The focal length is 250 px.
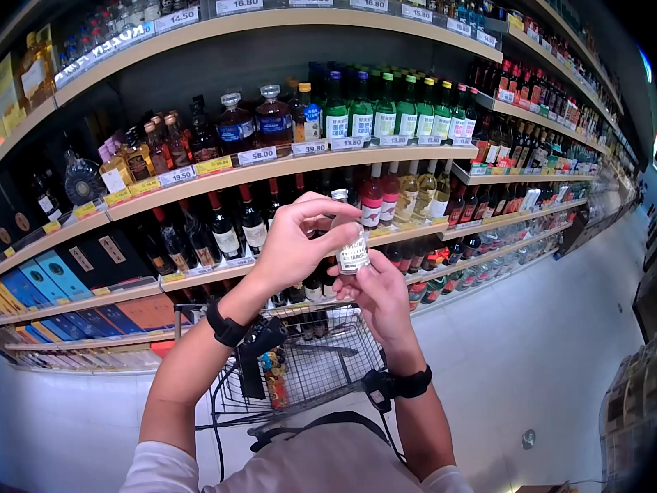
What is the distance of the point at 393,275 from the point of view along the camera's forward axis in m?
0.325

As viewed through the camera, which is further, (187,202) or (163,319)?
(163,319)

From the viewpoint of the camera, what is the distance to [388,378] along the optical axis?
319mm

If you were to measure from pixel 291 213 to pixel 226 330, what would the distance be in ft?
0.507

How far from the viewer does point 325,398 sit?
101.5 cm

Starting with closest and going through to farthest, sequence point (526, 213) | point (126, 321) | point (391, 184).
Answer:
point (391, 184) → point (126, 321) → point (526, 213)

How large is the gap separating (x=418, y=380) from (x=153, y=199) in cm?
71.3

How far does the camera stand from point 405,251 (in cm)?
121.1

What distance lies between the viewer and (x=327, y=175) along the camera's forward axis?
75.7 cm

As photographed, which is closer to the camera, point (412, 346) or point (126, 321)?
point (412, 346)

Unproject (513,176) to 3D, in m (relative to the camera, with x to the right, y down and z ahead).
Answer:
(0.829, -0.320, 0.883)

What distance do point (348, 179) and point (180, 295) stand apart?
822 mm

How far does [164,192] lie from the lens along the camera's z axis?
541 mm

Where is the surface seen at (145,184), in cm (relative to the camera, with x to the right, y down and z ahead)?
(-47.2, -16.8, 52.4)

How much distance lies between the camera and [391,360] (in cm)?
32.5

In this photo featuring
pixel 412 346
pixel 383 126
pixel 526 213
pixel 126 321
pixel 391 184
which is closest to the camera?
pixel 412 346

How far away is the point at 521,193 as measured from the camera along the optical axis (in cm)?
111.7

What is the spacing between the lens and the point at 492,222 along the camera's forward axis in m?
1.199

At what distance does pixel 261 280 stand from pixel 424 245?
110.3 centimetres

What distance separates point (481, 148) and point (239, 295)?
0.988m

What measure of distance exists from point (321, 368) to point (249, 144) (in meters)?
1.022

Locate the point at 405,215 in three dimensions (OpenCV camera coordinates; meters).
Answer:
(0.311, -0.125, 0.987)

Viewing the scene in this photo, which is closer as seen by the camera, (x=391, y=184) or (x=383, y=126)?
(x=383, y=126)
